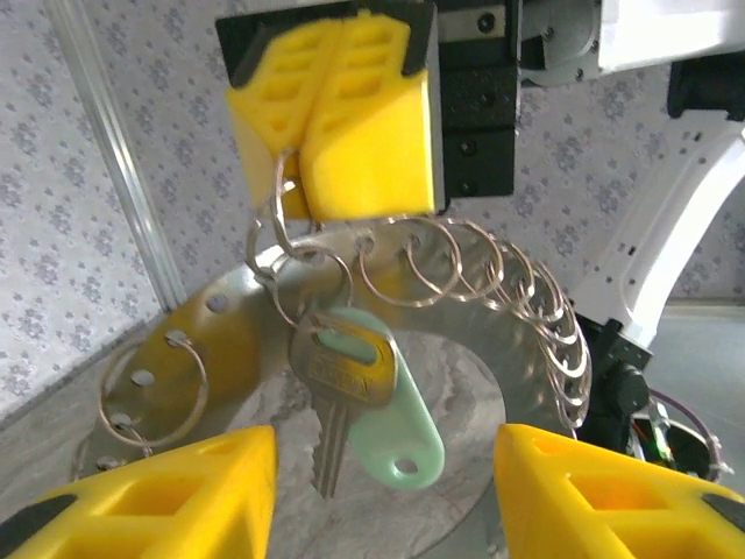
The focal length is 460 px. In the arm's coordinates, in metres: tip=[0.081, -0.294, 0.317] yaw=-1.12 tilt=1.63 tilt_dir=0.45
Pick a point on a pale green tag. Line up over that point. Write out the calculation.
Pale green tag: pixel (402, 433)
Going straight down, the gripper lands: below the image
Gap right in the image ≈ 0.003 m
Gap up in the image ≈ 0.007 m
Image right, in the arm's axes = (cos(yaw), sin(yaw)) = (cos(-1.12), sin(-1.12)) = (0.436, -0.900)
Image up, in the arm's axes = (-sin(yaw), cos(yaw)) = (0.900, 0.436)
Move = gap right * image right + gap up * image up = 0.003 * (0.436, -0.900) + 0.007 * (0.900, 0.436) = (0.008, 0.000) m
New position = tip + move = (0.081, -0.294) + (0.008, 0.000) = (0.089, -0.294) m
Length of the move = sqrt(0.008^2 + 0.000^2) = 0.008 m
Already lined up (within 0.02 m)? 0.008 < 0.02, so yes
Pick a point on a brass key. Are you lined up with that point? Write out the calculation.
Brass key: pixel (335, 370)
Going straight down, the gripper lands: below the image
Gap right in the image ≈ -0.008 m
Gap up in the image ≈ 0.011 m
Image right, in the arm's axes = (cos(yaw), sin(yaw)) = (cos(-1.12), sin(-1.12)) = (0.436, -0.900)
Image up, in the arm's axes = (-sin(yaw), cos(yaw)) = (0.900, 0.436)
Move = gap right * image right + gap up * image up = -0.008 * (0.436, -0.900) + 0.011 * (0.900, 0.436) = (0.006, 0.012) m
New position = tip + move = (0.081, -0.294) + (0.006, 0.012) = (0.087, -0.282) m
Length of the move = sqrt(0.006^2 + 0.012^2) = 0.013 m
Lined up (within 0.02 m)? 0.013 < 0.02, so yes
